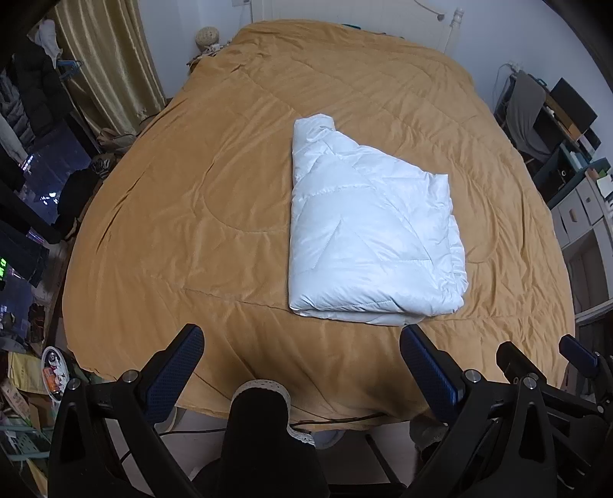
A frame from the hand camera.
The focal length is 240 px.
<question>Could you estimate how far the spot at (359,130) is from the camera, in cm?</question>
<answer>about 60.8 cm</answer>
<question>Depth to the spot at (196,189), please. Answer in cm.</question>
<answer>about 49.8 cm</answer>
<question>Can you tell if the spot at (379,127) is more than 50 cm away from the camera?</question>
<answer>yes</answer>
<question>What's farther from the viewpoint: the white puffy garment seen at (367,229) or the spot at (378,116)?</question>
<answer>the spot at (378,116)</answer>
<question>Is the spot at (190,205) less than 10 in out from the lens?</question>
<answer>no</answer>
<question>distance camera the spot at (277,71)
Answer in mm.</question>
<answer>about 770 mm</answer>
